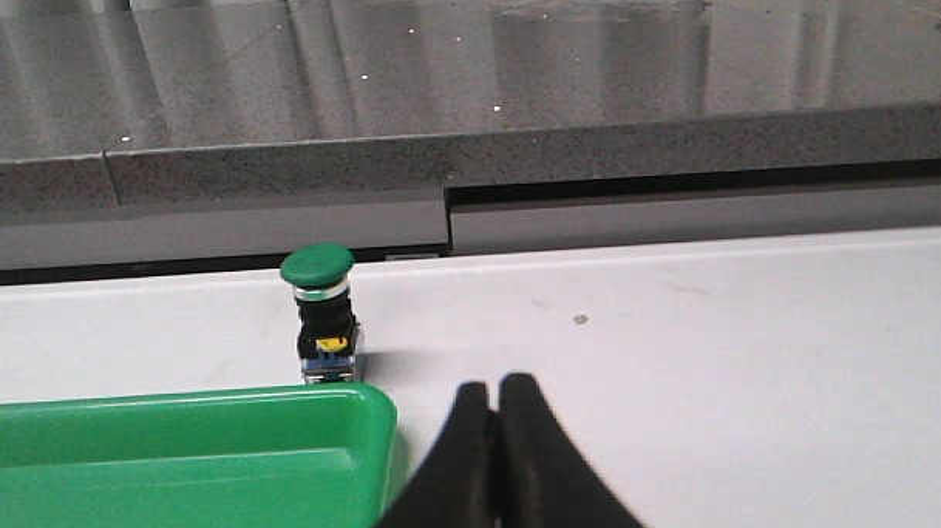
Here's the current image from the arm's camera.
1. How much more must the gripper move forward for its fingers to be level with the green button @ x=320, y=264, in m?
0.269m
2. is the green button @ x=320, y=264 more right than the gripper fingers
Return a boolean.
False
